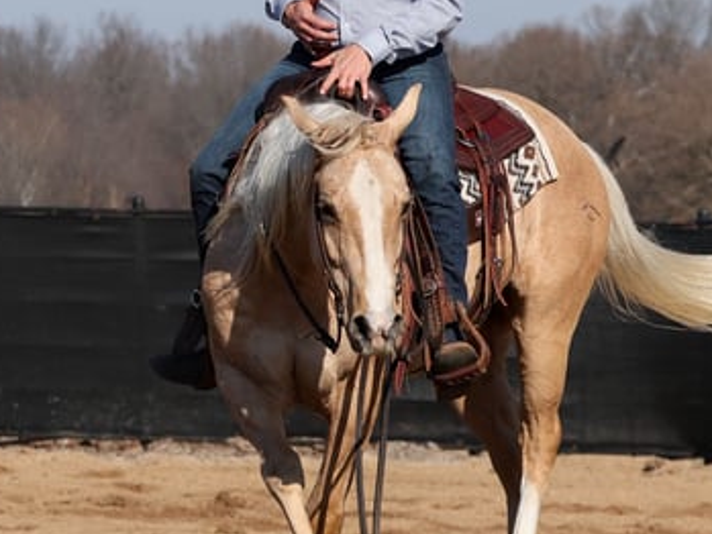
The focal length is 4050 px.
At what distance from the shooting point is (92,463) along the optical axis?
1103 inches

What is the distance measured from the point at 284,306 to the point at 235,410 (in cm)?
41

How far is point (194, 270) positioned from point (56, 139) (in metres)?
51.0

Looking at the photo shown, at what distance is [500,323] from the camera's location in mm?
14671

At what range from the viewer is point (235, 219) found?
12708 millimetres

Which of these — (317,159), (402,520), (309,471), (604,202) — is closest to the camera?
(317,159)

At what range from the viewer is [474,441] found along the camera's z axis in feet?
92.4

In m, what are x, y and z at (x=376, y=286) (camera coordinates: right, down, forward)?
(0.05, 0.05, 10.85)

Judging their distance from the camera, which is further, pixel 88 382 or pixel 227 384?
pixel 88 382

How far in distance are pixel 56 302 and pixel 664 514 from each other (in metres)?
6.92

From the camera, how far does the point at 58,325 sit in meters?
28.4

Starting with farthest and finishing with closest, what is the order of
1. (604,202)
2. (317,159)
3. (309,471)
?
(309,471) → (604,202) → (317,159)

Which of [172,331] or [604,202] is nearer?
[604,202]

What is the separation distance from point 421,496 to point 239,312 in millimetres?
12035

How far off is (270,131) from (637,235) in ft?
13.8

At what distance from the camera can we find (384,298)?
10850mm

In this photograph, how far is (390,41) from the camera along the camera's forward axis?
12751mm

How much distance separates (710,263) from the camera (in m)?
16.8

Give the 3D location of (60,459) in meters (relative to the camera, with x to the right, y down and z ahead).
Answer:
(-2.06, 1.34, 28.33)

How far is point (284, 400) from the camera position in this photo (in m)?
12.7

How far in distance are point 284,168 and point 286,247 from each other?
28 centimetres

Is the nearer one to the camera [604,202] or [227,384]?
[227,384]

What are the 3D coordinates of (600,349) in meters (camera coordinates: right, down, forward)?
(1.67, 0.56, 27.65)
